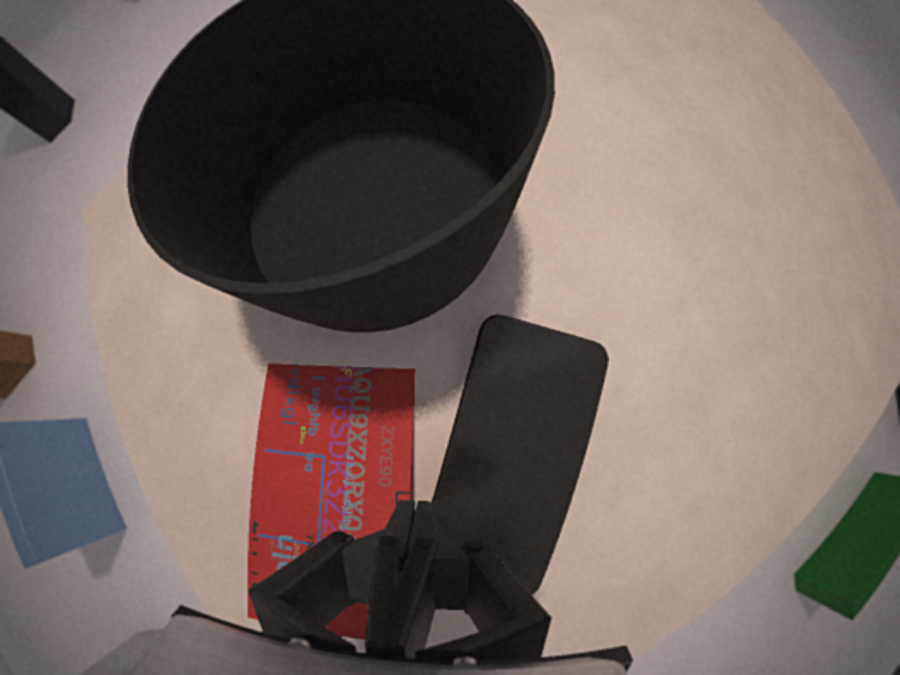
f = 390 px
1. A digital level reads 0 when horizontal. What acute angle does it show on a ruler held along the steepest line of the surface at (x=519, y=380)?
Around 0°.
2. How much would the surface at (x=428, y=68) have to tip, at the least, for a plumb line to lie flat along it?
Around 2°.
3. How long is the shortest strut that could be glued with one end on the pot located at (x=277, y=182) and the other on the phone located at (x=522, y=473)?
Around 0.018 meters.
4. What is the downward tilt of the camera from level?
Around 84°.
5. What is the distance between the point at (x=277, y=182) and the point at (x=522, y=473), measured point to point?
Around 0.221 meters.
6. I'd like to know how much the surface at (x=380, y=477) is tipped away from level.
Around 17°.
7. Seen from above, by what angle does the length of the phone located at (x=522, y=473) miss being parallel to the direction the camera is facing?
Around 13°.
